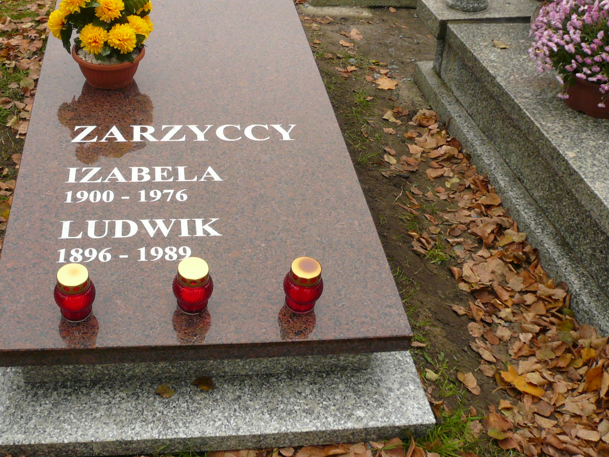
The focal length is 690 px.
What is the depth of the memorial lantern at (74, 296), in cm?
148.2
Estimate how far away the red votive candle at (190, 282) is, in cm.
150.0
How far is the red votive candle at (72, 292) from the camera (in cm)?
148.2
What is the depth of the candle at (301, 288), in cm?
152.3
